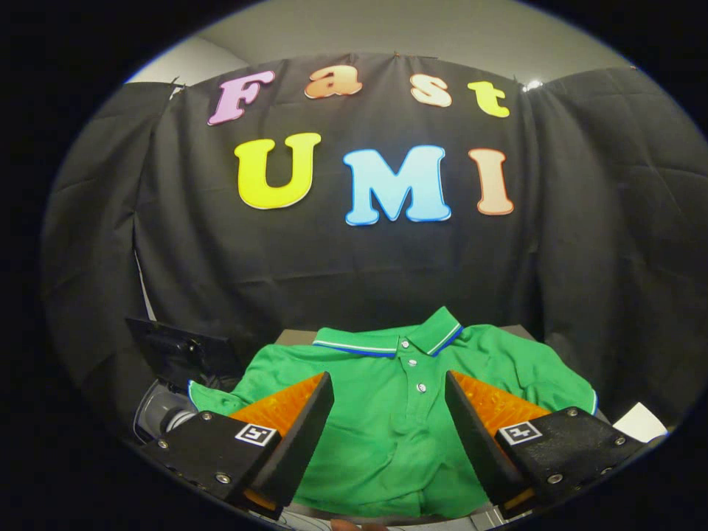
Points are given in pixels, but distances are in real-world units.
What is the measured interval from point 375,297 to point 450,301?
291 millimetres

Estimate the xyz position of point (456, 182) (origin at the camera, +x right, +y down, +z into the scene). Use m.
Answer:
(0.353, -0.348, 0.763)

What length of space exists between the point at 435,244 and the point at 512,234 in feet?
1.084

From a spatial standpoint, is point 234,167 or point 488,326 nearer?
point 488,326

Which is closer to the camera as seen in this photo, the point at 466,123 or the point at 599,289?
the point at 599,289

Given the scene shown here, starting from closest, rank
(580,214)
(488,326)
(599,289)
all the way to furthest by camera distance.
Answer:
1. (488,326)
2. (599,289)
3. (580,214)

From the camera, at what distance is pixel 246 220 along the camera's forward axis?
0.817 metres

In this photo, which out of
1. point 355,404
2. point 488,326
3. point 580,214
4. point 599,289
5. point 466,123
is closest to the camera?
point 355,404

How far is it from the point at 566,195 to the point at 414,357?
93.8 cm

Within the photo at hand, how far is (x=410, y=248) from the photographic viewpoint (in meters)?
0.830

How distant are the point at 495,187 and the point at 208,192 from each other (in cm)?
108.7

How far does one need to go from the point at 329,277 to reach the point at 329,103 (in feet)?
2.571

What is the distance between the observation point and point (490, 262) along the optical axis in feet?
2.683

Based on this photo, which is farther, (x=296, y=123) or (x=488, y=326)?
(x=296, y=123)

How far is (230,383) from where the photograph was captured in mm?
359

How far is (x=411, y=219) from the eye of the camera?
807mm

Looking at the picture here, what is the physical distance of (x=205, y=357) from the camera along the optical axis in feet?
1.138

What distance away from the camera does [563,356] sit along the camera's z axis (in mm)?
599

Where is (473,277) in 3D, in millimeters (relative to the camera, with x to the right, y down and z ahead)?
(448, 51, 834)

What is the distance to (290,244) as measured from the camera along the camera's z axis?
0.848 meters

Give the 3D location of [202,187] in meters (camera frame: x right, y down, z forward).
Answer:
(-0.598, -0.341, 0.749)

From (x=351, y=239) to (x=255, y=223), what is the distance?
0.362 metres

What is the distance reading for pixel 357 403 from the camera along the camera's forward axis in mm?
190
